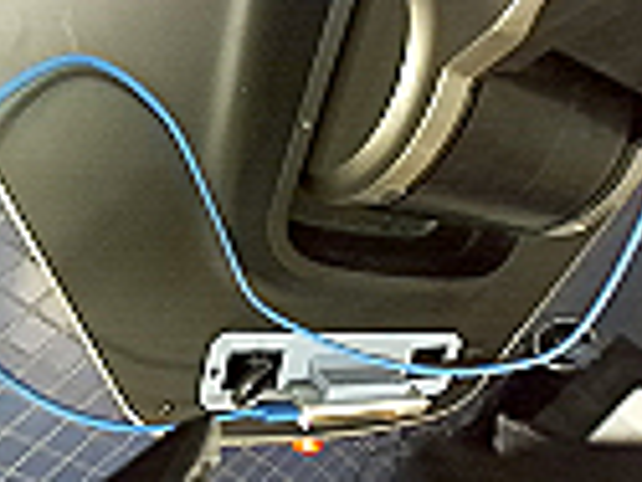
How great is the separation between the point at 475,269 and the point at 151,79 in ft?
0.860

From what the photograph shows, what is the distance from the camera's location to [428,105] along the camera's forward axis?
191mm

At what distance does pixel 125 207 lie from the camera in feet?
0.759

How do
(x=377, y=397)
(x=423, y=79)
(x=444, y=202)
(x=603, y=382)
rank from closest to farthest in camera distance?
(x=423, y=79) < (x=444, y=202) < (x=377, y=397) < (x=603, y=382)

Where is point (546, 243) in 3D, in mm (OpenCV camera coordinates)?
(194, 2, 418)

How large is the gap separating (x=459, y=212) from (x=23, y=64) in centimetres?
22.2

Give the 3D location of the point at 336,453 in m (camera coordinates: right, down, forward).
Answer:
(0.031, 0.450, 0.965)

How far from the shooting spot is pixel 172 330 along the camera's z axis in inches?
10.40

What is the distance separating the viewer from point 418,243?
386mm

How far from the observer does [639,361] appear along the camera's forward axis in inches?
39.14

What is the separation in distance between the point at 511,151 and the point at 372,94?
70 mm

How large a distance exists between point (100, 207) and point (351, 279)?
15.0cm

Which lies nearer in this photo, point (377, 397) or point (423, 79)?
point (423, 79)

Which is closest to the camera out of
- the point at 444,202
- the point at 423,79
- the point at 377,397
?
the point at 423,79

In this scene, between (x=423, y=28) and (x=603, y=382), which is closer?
(x=423, y=28)

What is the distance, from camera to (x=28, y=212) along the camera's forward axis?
8.17 inches

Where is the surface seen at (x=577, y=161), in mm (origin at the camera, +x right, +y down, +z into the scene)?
(130, -40, 248)

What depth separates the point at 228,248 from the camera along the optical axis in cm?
25.5

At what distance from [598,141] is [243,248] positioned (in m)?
0.193

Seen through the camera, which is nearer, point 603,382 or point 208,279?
point 208,279

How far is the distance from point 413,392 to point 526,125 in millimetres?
207

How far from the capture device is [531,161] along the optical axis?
233mm

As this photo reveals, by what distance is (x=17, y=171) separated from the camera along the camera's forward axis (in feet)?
0.660
